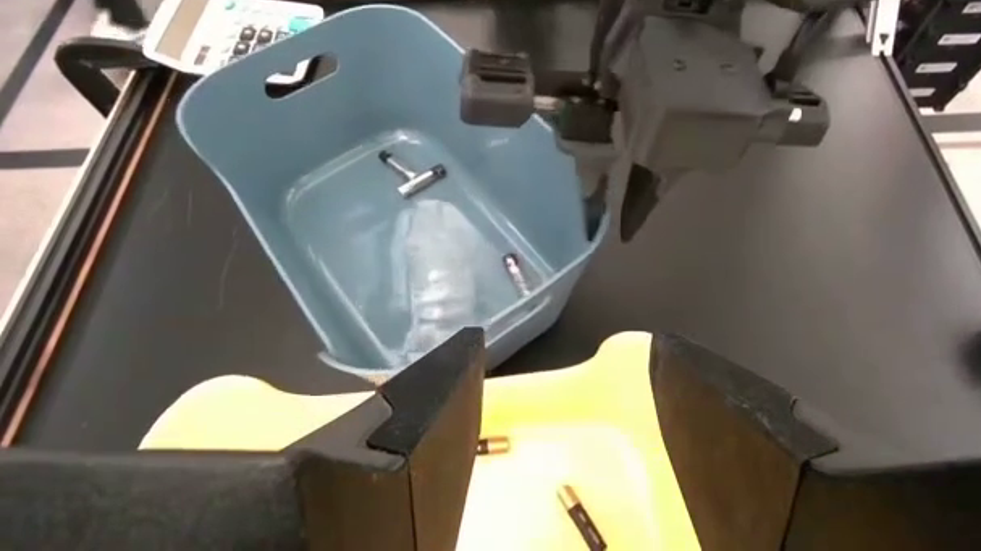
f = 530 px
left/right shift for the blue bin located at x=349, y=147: left 168 mm
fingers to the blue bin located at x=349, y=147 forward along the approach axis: 386 mm
